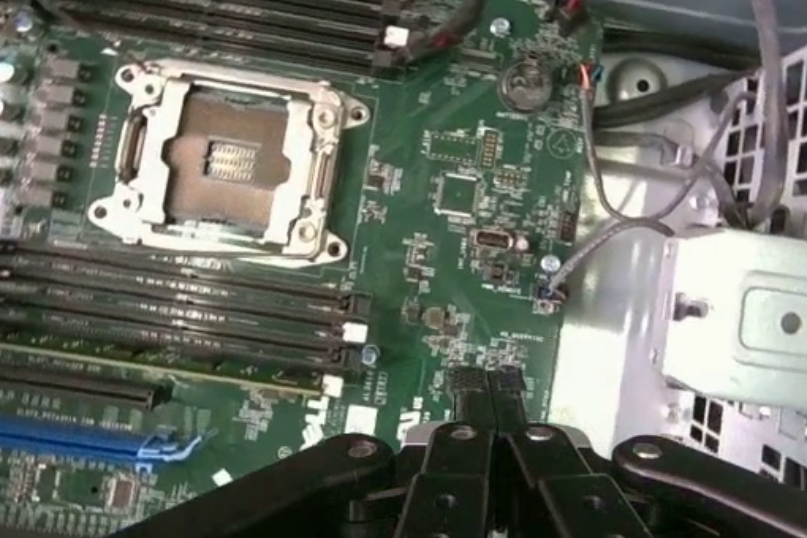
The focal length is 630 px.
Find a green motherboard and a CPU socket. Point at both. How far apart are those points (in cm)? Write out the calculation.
Green motherboard: at (214, 350), depth ≈ 24.5 cm
CPU socket: at (227, 154), depth ≈ 25.1 cm
Difference in the image plane ≈ 7.8 cm
Depth difference = 25.1 - 24.5 = 0.6 cm
Distance = sqrt(difference in the image plane^2 + depth difference^2) = sqrt(7.8^2 + 0.6^2) = 7.8 cm
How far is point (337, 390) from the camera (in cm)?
23.0
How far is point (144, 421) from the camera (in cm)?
24.4
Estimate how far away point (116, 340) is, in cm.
24.4
